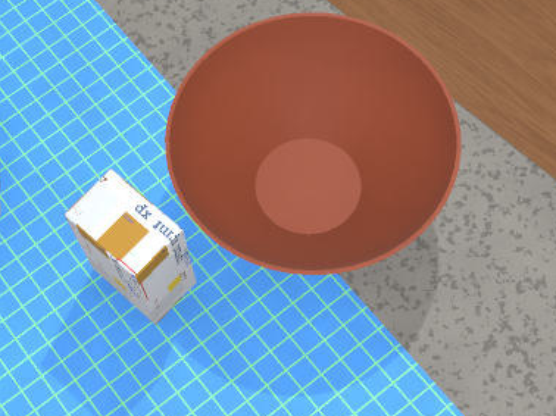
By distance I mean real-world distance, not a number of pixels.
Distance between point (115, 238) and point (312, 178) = 15cm
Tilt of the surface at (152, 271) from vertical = 1°
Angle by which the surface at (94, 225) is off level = 0°
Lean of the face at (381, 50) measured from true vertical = 27°
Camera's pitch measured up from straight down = 23°
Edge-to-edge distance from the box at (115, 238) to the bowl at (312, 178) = 1cm
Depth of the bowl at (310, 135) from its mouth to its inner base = 6cm
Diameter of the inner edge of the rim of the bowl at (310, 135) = 15cm
